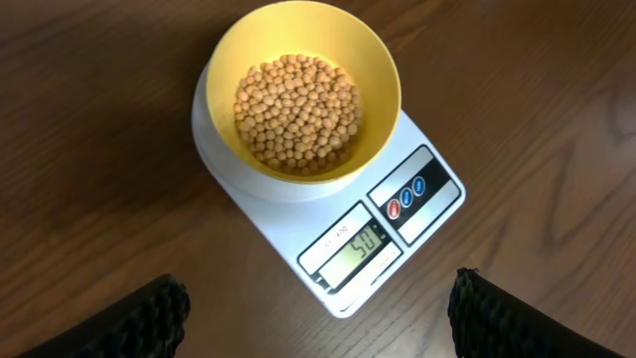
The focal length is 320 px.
Give me the depth of the pale yellow bowl near (383, 74).
Answer:
~215 mm.
Tell me whether the white scale near (289, 224) is closer to the camera than point (475, 57).
Answer:
Yes.
Between point (231, 262) and point (506, 19), which is at greater depth?
Answer:
Point (506, 19).
Give the depth of point (510, 270) relative to the camera.
Answer:
~284 mm.
how far away is point (186, 163) from the camera in this shot
Answer:
~263 mm.
How much distance lies between point (475, 57) and the pale yellow bowl near (383, 74), point to point?
Answer:
~162 mm.
